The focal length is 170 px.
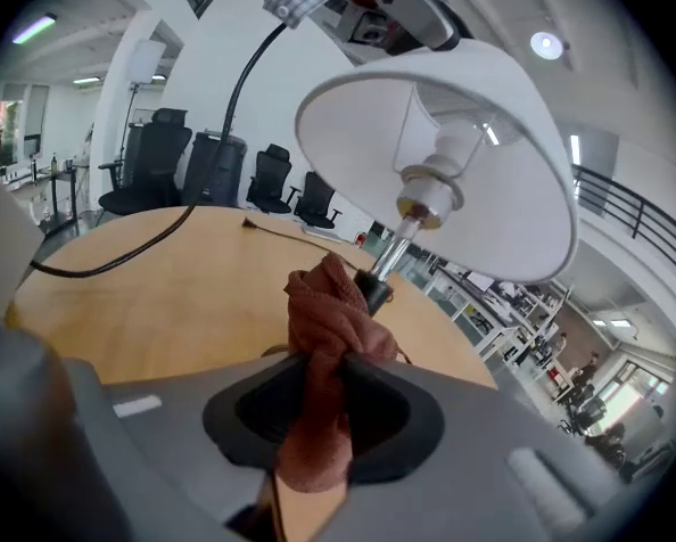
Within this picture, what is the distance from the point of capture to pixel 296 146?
188.2cm

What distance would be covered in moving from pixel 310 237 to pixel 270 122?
2.040 meters

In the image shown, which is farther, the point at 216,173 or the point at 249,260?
the point at 216,173

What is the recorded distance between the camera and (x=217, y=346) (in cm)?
15.3

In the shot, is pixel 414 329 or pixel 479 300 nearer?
pixel 414 329

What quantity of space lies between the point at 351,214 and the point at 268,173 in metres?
1.445

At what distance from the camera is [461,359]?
0.334 m

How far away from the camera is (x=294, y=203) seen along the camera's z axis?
7.153ft

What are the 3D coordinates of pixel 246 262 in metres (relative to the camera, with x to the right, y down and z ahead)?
(-0.175, -0.016, 0.301)

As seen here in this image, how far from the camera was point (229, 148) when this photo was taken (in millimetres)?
1266

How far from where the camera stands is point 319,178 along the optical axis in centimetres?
215.3

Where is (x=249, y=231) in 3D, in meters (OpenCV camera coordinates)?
(-0.234, -0.105, 0.415)

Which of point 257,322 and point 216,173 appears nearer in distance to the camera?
point 257,322

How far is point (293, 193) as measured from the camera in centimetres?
203.7

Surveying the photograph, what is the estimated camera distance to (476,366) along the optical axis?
333mm

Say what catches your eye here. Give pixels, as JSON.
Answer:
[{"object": "cloth", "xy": [329, 314]}, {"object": "stem", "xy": [395, 251]}]

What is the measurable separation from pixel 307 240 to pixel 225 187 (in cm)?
161.3

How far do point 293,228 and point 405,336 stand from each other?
1.591 ft
